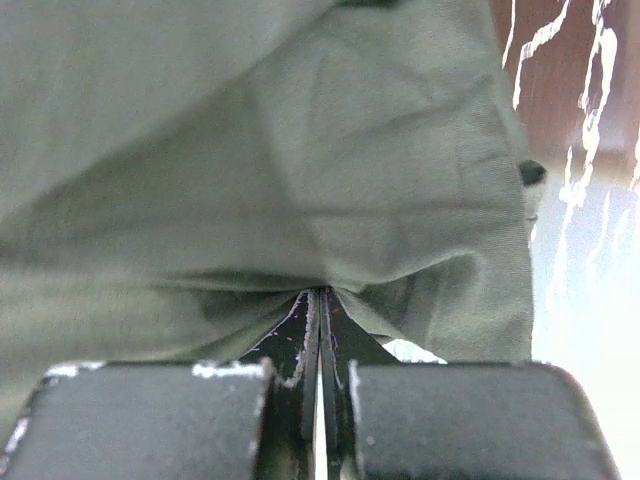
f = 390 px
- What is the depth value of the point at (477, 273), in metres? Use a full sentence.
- The camera is separated from the point at (477, 273) by 0.178 metres.
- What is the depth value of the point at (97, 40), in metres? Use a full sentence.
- The camera is separated from the point at (97, 40) by 0.114 metres.
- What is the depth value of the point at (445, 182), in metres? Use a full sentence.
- The camera is separated from the point at (445, 182) by 0.172 metres.
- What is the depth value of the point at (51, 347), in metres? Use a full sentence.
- The camera is separated from the point at (51, 347) by 0.125 metres.
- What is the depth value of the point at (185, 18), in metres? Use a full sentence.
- The camera is separated from the point at (185, 18) by 0.121 metres.
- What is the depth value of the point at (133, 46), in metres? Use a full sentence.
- The camera is separated from the point at (133, 46) by 0.118 metres.
